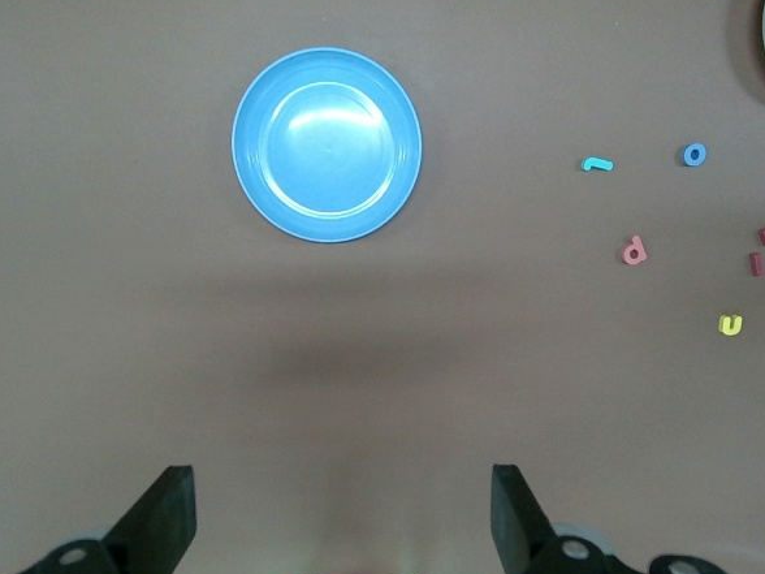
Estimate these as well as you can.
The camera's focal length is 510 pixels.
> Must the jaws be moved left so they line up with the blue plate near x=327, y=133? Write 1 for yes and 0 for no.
1
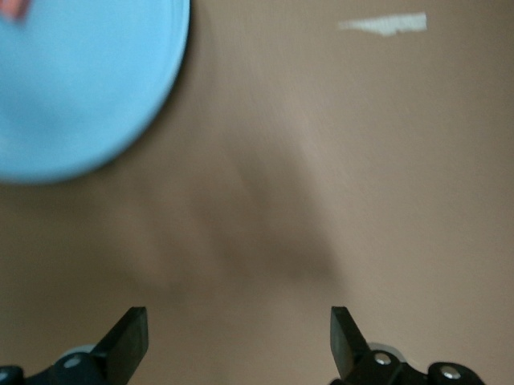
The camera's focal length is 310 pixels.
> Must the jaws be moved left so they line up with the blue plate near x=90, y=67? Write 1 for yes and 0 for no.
1
